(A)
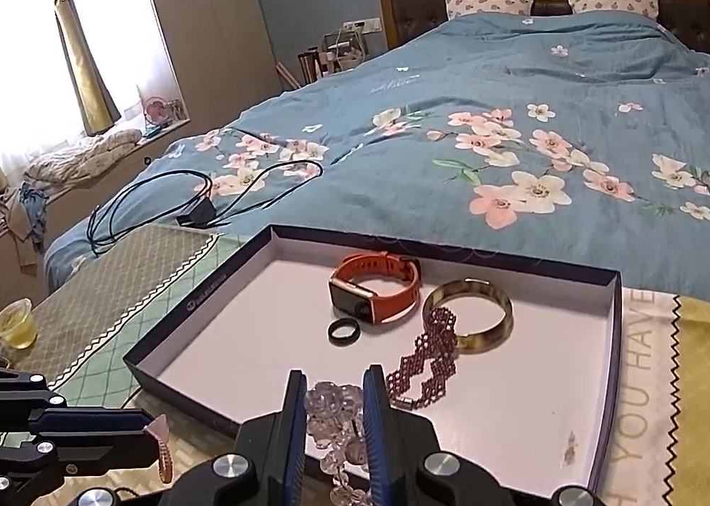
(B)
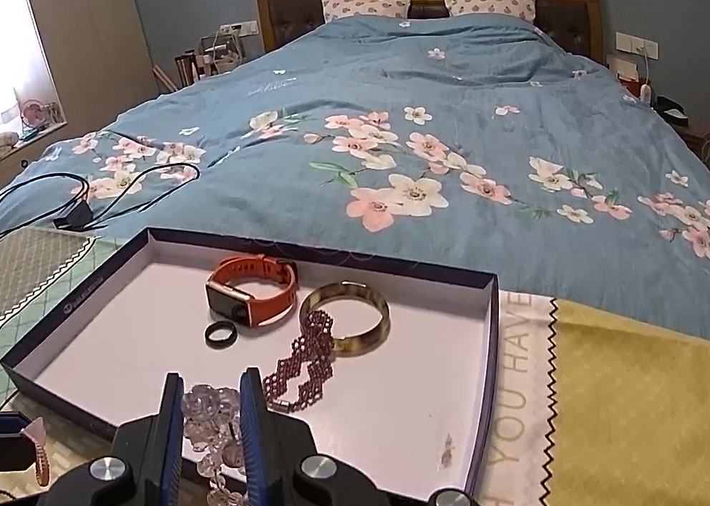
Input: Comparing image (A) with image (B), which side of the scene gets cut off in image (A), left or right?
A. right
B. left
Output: A
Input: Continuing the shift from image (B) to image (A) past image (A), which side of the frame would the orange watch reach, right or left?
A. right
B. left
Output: A
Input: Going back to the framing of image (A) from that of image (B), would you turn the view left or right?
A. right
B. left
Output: B
